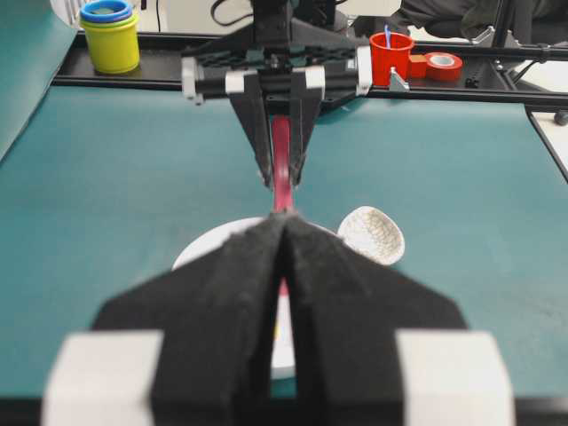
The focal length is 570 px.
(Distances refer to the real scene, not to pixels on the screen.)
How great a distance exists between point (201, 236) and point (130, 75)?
394 millimetres

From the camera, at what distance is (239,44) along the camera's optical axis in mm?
369

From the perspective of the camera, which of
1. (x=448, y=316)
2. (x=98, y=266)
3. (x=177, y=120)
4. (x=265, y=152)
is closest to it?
(x=448, y=316)

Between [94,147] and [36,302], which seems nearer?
[36,302]

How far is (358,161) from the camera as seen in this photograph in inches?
26.05

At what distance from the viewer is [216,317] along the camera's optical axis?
64mm

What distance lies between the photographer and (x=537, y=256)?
543mm

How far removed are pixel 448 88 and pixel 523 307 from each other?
1.366ft

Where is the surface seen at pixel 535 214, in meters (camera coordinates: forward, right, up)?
(0.594, 0.276, -0.005)

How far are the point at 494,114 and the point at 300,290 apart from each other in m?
0.756

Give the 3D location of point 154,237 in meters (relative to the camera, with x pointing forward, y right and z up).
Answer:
(0.549, -0.116, -0.027)

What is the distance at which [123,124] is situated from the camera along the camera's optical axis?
2.337 feet

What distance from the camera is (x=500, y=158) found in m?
0.675

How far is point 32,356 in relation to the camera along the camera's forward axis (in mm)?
434

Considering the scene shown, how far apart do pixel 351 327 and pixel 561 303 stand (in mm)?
502

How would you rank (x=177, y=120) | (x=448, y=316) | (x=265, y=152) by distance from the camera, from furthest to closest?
(x=177, y=120) → (x=265, y=152) → (x=448, y=316)

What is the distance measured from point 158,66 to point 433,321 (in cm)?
83.4

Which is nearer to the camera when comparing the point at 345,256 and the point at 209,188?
the point at 345,256

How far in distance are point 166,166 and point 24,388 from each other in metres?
0.299

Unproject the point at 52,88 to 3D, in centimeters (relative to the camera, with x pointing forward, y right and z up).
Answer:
(77.8, -30.6, 16.7)

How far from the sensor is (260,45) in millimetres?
364

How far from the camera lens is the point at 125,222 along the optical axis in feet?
1.853
